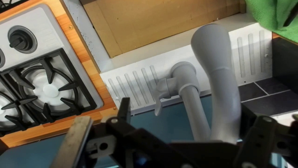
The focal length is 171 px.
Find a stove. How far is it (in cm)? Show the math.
Position in the image: (49, 88)
Edge pixels: (21, 12), (52, 122)
Size in pixels = √((52 − 21)² + (122 − 12)²) = 114 px
Actual size ≈ 21.2 cm
Depth = focal length × actual size / size in pixels = 171 × 21.2 / 114 = 31.8 cm
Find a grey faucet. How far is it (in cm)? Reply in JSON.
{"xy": [193, 109], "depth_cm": 23.0}
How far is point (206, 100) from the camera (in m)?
0.319
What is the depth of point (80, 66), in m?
0.329
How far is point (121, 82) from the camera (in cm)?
35.4
